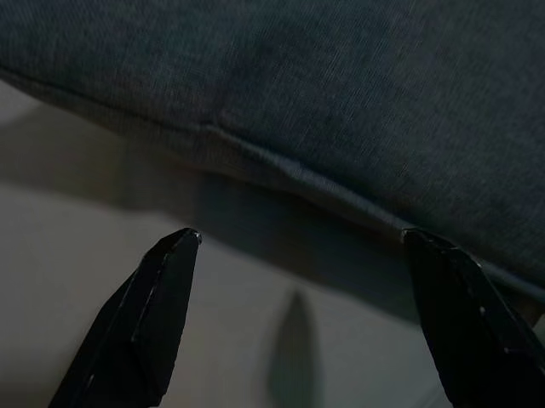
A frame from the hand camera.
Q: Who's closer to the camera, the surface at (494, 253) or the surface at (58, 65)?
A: The surface at (58, 65)
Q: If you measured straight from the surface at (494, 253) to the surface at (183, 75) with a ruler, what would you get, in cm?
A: 12.5 cm
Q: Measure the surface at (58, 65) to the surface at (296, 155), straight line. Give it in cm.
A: 7.8 cm
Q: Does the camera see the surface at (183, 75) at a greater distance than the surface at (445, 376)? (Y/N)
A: Y
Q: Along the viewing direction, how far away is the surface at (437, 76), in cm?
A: 11.5 cm
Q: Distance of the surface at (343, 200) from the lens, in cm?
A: 12.6 cm
